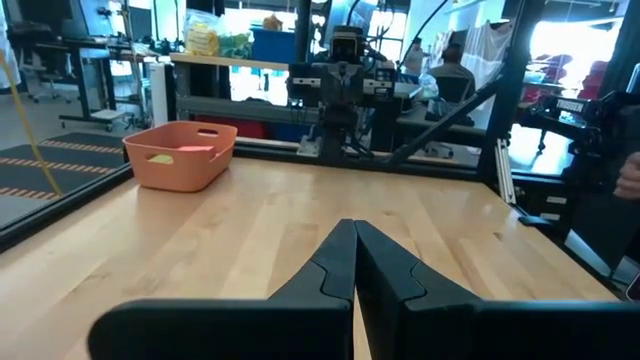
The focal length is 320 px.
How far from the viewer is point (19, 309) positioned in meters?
0.289

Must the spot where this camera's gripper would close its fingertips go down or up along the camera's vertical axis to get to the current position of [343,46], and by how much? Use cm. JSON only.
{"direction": "up", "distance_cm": 26.0}

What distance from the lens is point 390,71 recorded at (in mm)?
565

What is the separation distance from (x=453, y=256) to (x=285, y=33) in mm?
1952

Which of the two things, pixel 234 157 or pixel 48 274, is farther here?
pixel 234 157

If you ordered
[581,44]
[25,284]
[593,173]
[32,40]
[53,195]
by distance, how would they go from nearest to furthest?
[25,284], [593,173], [53,195], [581,44], [32,40]

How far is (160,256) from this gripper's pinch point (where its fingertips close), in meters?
0.343

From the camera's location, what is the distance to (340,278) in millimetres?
67

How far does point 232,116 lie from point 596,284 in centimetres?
220.3

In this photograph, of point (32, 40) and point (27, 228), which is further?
point (32, 40)

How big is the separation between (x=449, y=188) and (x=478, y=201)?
0.069 meters

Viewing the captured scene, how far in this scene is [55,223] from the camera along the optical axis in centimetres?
42.0

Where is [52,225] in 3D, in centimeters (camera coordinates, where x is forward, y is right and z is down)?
(41.7, -35.1, 5.5)

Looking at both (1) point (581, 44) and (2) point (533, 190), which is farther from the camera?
(1) point (581, 44)

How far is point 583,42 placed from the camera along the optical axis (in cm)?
308.2

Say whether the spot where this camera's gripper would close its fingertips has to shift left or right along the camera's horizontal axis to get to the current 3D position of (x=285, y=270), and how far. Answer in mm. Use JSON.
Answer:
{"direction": "left", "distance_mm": 53}

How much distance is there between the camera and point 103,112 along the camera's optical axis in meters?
3.862

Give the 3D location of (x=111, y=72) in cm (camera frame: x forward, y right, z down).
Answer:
(386.6, -254.2, -133.3)

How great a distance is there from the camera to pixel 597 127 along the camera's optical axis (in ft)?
2.133

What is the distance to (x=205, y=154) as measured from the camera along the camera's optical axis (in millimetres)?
541

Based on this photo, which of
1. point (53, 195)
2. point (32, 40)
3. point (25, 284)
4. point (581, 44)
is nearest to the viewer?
point (25, 284)

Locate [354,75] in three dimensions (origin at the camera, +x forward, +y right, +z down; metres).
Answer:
(0.536, 0.053, -0.178)

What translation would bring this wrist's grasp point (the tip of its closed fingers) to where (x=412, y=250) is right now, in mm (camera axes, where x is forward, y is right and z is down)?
(336, 114, 74)

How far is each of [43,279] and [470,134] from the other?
992 mm

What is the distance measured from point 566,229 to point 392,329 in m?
0.849

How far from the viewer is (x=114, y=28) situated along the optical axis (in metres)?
3.639

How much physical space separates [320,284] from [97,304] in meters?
0.333
